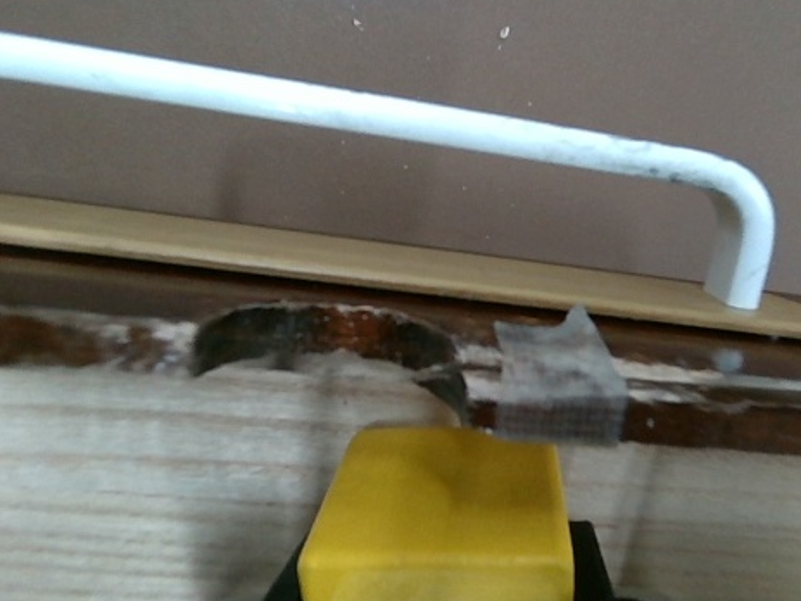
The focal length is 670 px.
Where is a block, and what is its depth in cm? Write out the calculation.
Position in the image: (439, 567)
Edge pixels: (299, 575), (572, 575)
Span in the image = 572 - 299 = 273 px
Real span: about 4.6 cm
Distance from the camera = focal length * real span / span in the image = 670 * 4.6 / 273 = 11.3 cm
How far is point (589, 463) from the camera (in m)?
0.184
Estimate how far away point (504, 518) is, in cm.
12.1
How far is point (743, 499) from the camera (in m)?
0.195
